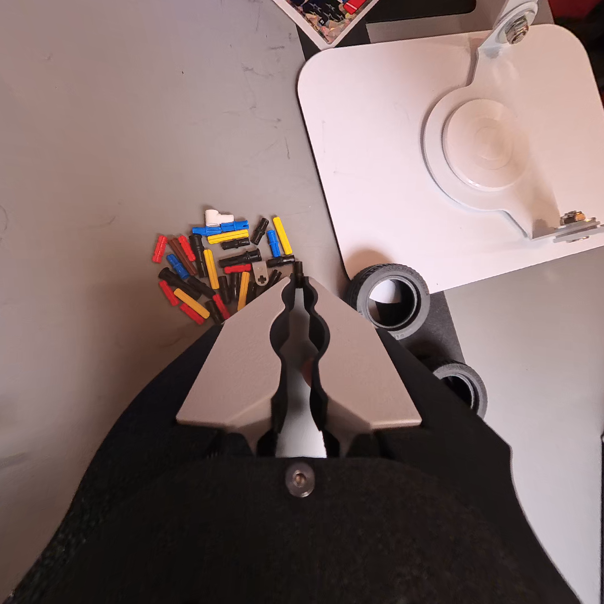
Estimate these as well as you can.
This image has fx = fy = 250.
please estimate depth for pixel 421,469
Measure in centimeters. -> about 5.4 cm
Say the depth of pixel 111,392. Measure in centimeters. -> about 13.9 cm
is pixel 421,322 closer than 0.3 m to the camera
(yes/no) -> yes
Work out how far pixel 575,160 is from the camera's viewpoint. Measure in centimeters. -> about 18.1 cm
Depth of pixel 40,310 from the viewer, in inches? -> about 5.4 in
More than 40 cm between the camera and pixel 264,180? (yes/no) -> no
